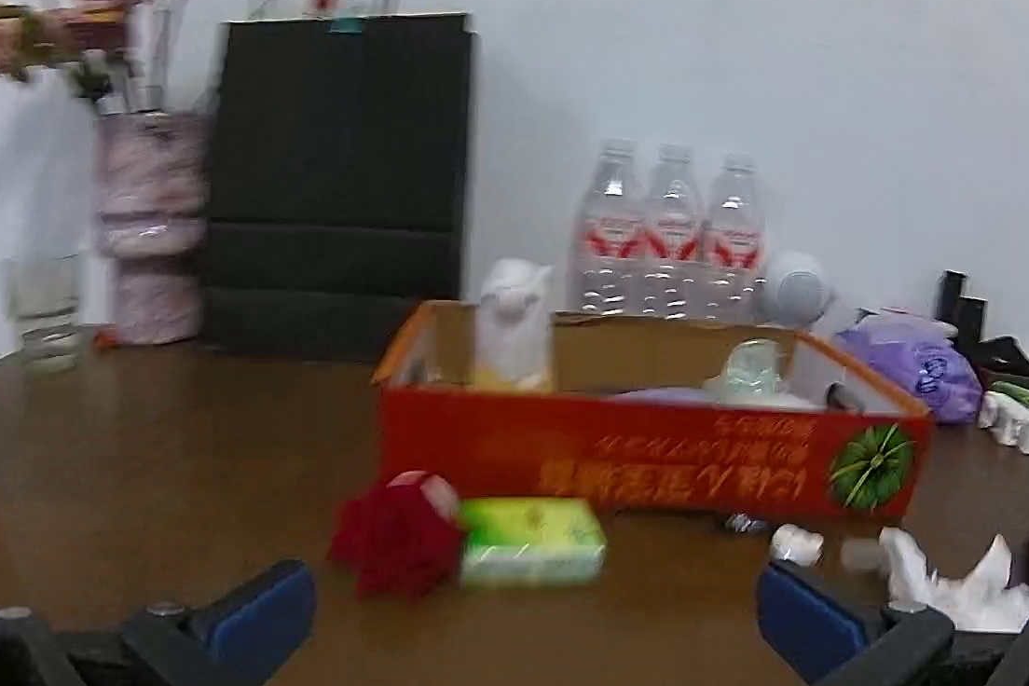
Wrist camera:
### If I flick the flower vase seen at (154, 227) sideways toward whichever left-or-right border of the image is closest, does it go right or left?
Left

### If a caption for this image read 'the green tissue pack seen at (532, 541) is on the left, the flower vase seen at (154, 227) is on the right', would the caption contain an error?
Yes

### After a quarter turn to the left, which edge would the black bag seen at (341, 180) be closer to, the top or bottom?
Bottom

